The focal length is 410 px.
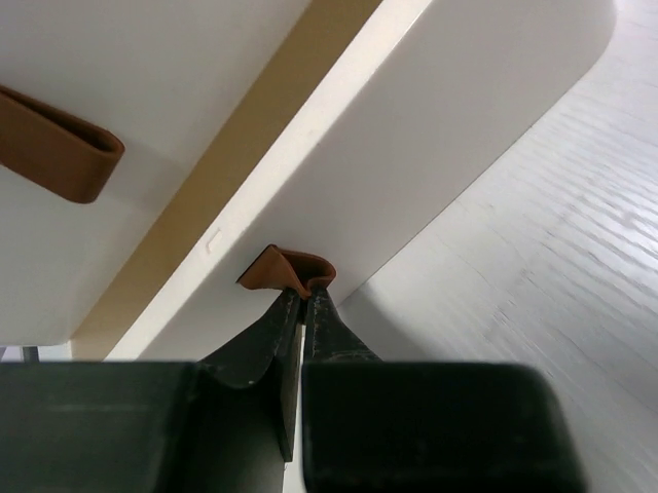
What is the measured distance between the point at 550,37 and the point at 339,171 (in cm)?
7.0

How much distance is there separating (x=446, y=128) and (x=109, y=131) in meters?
0.101

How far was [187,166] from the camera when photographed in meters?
0.140

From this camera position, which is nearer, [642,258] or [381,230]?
[642,258]

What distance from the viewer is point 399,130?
11.4 centimetres

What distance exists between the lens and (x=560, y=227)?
0.132m

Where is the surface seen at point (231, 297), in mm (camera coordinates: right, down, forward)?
(-31, 16, 138)

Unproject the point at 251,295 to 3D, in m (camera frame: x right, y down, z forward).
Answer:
(-0.025, 0.016, 0.142)

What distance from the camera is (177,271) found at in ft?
0.444

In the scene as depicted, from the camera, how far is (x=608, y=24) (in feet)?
0.395

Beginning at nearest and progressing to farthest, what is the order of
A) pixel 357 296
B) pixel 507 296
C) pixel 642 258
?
pixel 642 258
pixel 507 296
pixel 357 296

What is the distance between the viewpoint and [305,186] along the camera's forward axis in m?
0.115

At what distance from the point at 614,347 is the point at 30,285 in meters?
0.205

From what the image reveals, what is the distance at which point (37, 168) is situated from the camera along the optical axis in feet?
0.354

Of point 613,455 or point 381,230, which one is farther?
point 381,230

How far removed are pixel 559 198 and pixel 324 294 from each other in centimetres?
8.5

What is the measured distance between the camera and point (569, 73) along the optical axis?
0.424 ft

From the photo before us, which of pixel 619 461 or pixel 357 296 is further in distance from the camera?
pixel 357 296

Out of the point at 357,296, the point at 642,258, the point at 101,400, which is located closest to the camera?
the point at 101,400

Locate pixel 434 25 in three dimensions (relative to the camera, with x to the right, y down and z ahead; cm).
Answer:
(2.6, -5.2, 9.2)

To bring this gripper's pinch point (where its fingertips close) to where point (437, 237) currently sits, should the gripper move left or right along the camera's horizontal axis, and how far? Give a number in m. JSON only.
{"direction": "right", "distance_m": 0.051}

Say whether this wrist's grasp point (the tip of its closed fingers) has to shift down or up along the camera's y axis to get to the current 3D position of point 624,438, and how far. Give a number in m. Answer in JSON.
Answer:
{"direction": "down", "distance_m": 0.036}

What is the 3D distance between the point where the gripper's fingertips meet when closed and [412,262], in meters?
0.047

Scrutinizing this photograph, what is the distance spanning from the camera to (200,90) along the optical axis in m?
0.121

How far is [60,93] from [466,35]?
0.106 m

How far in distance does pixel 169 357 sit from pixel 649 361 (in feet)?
0.501

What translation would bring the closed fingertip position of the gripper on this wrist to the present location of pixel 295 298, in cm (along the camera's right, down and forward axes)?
(-0.3, -0.1, -2.0)
